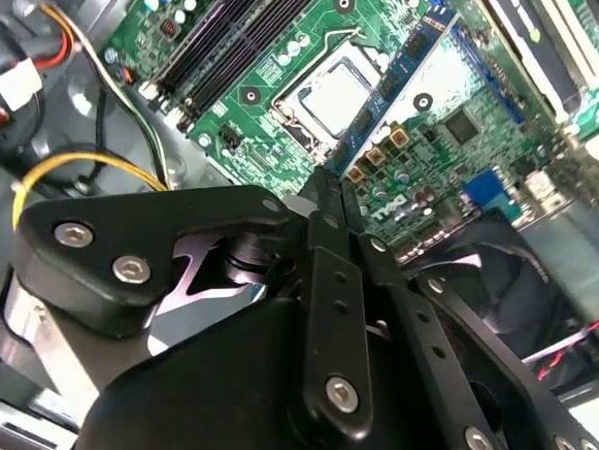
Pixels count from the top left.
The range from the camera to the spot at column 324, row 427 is 0.060 m.
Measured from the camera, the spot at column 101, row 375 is 0.068 m away.
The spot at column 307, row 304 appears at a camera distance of 0.082 m.
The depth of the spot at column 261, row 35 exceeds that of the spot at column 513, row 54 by 0.061 m.
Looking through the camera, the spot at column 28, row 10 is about 0.199 m away.
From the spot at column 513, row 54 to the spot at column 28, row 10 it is 0.229 m.
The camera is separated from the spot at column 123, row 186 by 0.302 m.
